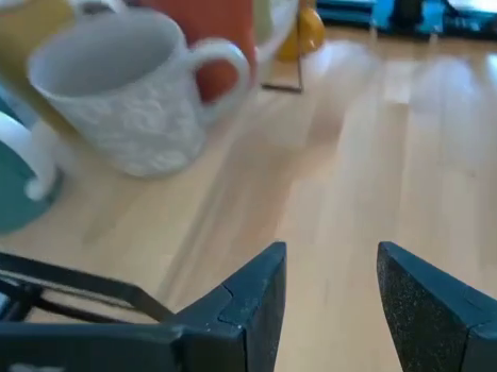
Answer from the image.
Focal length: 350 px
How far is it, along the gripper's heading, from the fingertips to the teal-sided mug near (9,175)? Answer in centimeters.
Around 12.8 centimeters.
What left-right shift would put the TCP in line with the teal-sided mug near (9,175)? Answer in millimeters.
210 millimeters to the left.
